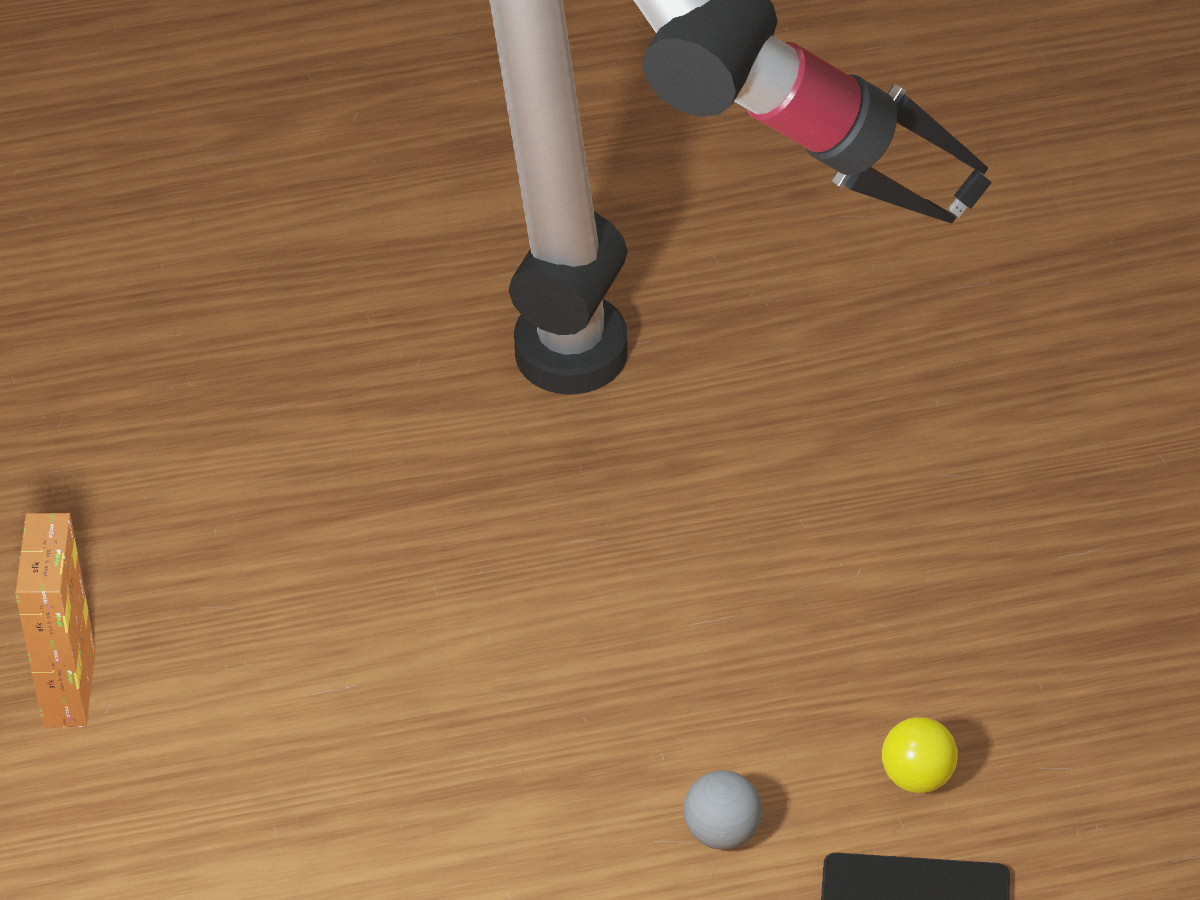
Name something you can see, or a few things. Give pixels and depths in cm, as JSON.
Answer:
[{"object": "box", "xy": [55, 619], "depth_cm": 334.0}]

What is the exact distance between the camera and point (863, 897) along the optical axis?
331.4 cm

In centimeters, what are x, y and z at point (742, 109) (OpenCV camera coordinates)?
(14.2, -33.9, 394.2)

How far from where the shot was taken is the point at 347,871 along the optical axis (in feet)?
10.99

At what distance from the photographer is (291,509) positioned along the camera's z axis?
3613 millimetres

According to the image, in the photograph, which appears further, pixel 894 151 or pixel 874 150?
pixel 894 151

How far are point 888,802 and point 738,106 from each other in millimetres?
859

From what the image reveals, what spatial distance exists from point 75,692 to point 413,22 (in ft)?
3.05

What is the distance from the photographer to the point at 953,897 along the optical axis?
331.2 cm

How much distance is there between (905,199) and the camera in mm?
3311

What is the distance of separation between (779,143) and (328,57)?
0.47 metres

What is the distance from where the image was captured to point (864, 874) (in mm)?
3329

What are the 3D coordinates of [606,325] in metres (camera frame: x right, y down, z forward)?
(0.006, -0.117, 3.707)

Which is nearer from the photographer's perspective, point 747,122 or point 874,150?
point 874,150

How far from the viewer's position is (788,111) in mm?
3195

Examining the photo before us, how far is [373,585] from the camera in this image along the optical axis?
355.3 centimetres

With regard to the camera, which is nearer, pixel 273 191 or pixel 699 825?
pixel 699 825

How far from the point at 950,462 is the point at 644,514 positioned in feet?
0.94
